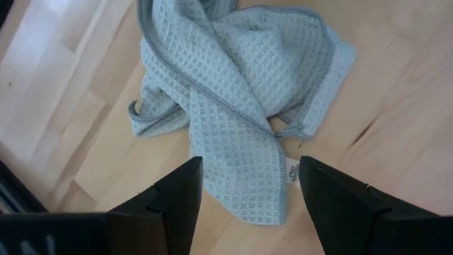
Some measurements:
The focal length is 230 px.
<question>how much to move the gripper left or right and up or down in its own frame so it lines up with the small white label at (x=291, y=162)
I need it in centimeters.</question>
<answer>Right by 5.1 cm, down by 5.0 cm.</answer>
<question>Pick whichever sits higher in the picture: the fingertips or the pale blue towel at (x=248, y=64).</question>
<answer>The pale blue towel at (x=248, y=64).</answer>
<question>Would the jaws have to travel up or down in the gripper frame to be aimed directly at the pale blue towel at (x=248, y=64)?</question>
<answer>Up.</answer>
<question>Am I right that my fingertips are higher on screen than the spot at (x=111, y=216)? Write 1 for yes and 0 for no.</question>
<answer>1.</answer>
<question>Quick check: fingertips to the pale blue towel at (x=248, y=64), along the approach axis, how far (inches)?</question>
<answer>About 4.9 in.</answer>
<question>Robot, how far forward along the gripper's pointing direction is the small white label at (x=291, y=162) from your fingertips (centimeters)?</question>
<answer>About 10.0 cm.</answer>
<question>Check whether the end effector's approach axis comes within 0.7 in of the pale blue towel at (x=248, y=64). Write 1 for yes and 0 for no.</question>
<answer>0</answer>
